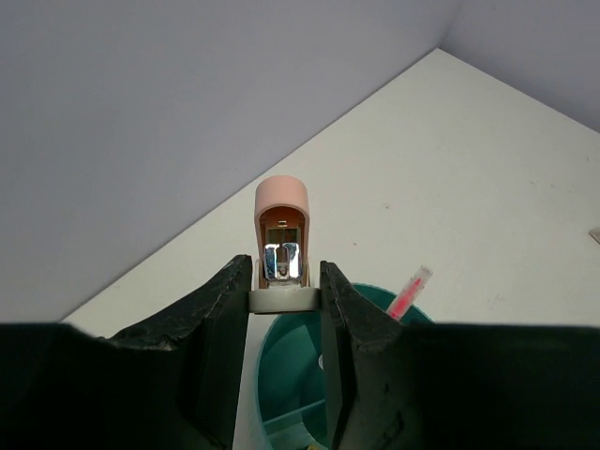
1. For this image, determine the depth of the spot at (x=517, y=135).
66 cm
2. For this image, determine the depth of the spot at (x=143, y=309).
33 cm
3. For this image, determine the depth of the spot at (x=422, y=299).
40 cm
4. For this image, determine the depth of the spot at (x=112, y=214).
29 cm
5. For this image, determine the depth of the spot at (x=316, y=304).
10 cm
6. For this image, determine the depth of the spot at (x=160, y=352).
4 cm
